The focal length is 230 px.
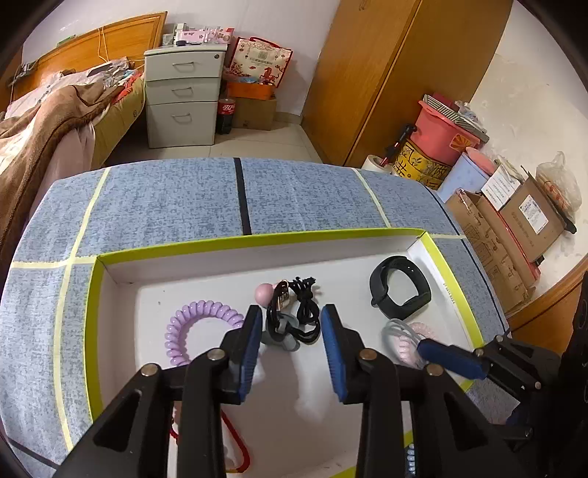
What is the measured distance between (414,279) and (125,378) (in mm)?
241

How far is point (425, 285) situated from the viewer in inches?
6.96

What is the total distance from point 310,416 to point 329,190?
0.208 meters

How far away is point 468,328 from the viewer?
0.151m

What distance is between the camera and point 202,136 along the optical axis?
1.041 metres

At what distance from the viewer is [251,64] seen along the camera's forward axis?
96.4 centimetres

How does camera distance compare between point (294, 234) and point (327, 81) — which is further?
point (327, 81)

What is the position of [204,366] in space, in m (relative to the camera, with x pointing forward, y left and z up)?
(0.069, 0.031, -0.040)

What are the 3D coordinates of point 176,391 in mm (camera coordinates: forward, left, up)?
(63, 42, -51)

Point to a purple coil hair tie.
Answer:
(195, 327)

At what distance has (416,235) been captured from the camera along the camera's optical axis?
19.8 cm

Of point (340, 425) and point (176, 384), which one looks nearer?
point (176, 384)

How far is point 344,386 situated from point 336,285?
0.106 m

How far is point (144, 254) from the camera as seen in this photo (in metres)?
0.115

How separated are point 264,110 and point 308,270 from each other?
138.6 centimetres

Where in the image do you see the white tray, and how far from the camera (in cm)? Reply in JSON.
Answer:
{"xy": [257, 241], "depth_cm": 14.1}

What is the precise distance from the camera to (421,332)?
15.7 centimetres

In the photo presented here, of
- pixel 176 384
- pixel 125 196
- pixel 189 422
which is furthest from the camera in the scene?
pixel 125 196

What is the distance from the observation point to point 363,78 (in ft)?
2.402
